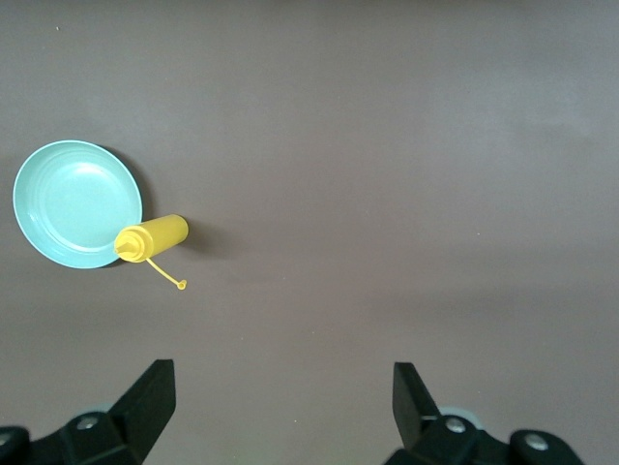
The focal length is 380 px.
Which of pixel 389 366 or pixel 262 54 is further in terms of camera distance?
pixel 389 366

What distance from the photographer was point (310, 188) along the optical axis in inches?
23.24

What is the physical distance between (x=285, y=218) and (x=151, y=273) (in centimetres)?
24.2

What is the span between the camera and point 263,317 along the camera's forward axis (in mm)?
626

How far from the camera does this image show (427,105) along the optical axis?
568mm

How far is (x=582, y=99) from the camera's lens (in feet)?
1.85

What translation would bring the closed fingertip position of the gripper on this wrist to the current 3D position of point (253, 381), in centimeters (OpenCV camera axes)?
(-9.0, 19.5, 48.3)

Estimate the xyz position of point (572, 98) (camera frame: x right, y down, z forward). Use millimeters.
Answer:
(397, -207, 565)

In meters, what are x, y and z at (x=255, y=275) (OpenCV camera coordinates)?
(-0.092, 0.068, 0.614)

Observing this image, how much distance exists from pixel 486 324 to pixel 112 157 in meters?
0.66

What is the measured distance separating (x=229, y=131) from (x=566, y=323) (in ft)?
2.09

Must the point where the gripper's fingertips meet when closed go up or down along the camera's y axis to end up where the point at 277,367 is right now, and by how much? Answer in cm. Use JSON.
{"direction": "down", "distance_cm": 16.9}

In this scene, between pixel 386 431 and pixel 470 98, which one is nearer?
pixel 470 98

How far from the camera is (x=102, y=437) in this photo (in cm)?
10.0

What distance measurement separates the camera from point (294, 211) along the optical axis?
1.957 ft

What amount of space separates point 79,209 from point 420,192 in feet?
1.78

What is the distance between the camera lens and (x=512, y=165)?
582 mm

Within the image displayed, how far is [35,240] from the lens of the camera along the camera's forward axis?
1.931 feet

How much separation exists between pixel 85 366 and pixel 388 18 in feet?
2.47

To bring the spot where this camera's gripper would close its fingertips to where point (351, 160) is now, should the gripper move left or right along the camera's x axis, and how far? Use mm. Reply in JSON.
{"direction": "right", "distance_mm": 73}

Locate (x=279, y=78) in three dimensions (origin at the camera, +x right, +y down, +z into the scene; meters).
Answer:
(-0.050, -0.234, 0.564)

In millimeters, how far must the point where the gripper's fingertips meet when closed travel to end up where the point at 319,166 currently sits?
453

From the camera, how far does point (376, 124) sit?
574 millimetres

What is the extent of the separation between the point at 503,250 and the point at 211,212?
0.47 meters

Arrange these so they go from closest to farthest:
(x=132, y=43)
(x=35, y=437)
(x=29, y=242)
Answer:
(x=132, y=43) → (x=29, y=242) → (x=35, y=437)

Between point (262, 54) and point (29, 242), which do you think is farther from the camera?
point (29, 242)

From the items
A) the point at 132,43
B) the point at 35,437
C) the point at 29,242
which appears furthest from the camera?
the point at 35,437
